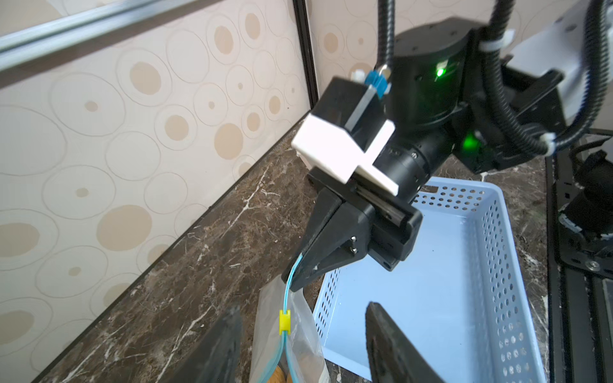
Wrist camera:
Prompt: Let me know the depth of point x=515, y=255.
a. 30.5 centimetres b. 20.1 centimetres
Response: a.

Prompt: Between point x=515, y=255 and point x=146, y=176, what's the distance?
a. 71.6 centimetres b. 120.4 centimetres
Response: a.

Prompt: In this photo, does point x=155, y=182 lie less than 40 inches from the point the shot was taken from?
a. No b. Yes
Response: b.

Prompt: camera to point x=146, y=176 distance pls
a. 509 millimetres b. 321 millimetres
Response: a.

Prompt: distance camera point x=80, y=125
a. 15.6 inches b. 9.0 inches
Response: a.

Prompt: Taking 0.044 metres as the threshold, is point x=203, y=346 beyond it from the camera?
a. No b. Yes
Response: b.

